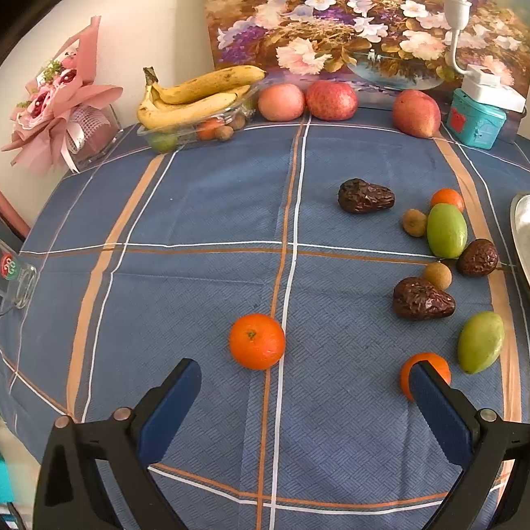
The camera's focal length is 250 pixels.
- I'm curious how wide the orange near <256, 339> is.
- roughly 3.8 centimetres
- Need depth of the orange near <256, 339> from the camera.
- roughly 15.6 centimetres
